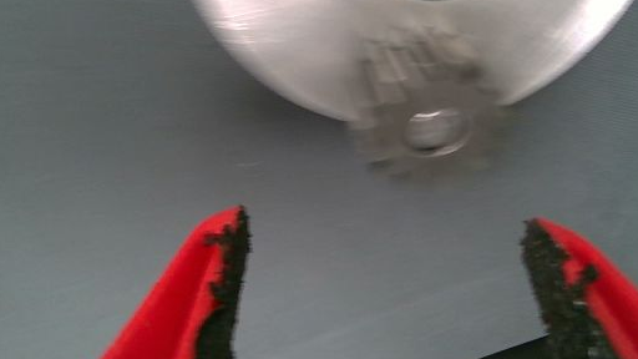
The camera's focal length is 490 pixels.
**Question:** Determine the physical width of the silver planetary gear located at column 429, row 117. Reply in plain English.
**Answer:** Probably around 43mm.

